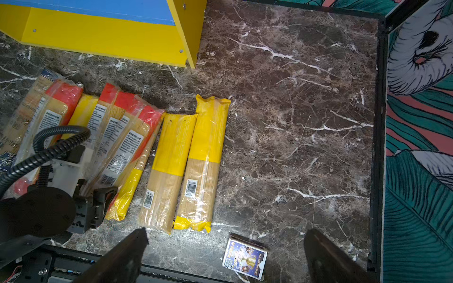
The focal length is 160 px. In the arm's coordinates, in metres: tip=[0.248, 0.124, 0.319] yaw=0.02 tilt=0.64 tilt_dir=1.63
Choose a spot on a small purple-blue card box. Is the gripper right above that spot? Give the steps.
Small purple-blue card box: pixel (245, 258)
Where the gripper would land: (228, 190)
Error right in the picture ≈ 0.040 m
Error up in the picture ≈ -0.141 m
Picture right, in the arm's axes = (cos(yaw), sin(yaw)) = (cos(0.02), sin(0.02)) = (1.000, 0.020)
Picture up, in the arm's axes = (-sin(yaw), cos(yaw)) = (-0.020, 1.000)
Move = error right × picture right + error up × picture up = 0.040 × (1.000, 0.020) + (-0.141) × (-0.020, 1.000) = (0.043, -0.140) m
Goal = tip + move = (0.248, 0.124) + (0.043, -0.140) = (0.291, -0.016) m
Length of the move = √(0.043² + (-0.140)²) = 0.146 m
Lined up (within 0.02 m)? 0.146 ≥ 0.02, so no
